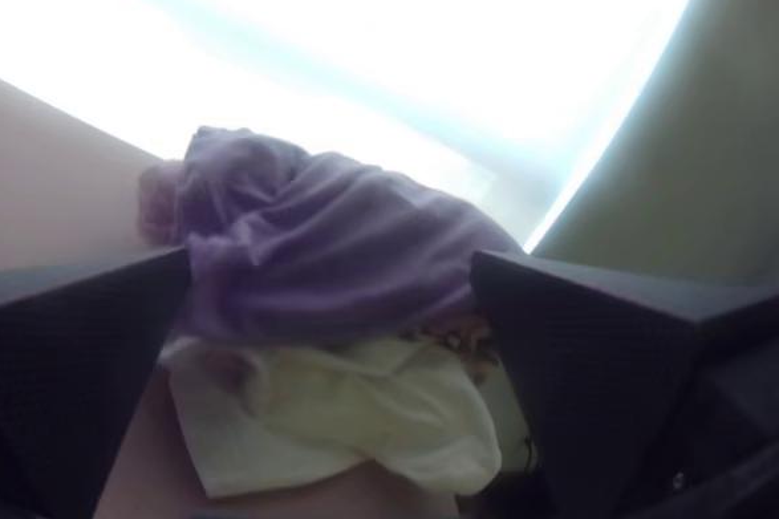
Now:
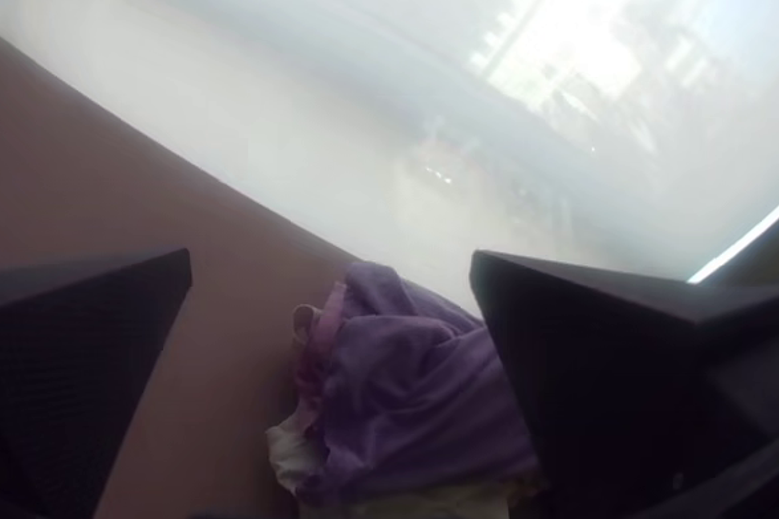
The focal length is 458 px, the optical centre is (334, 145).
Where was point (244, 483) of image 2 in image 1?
hidden
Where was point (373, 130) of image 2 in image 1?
[210, 64]
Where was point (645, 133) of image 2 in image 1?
[473, 25]
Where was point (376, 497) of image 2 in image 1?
[273, 336]
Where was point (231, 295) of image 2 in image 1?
[72, 192]
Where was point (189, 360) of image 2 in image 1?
[22, 243]
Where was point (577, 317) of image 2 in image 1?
on the gripper
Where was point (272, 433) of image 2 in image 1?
hidden
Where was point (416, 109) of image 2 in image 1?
[249, 34]
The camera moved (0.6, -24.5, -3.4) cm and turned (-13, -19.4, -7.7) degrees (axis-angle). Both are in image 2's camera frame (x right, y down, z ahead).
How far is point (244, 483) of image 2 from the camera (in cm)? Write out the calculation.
Same point in image 1: hidden, so can't triangulate
Depth ~ 34.4 cm
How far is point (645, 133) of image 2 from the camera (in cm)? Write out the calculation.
Same point in image 1: (473, 25)
Lens distortion: too large to triangulate
Depth ~ 50.9 cm
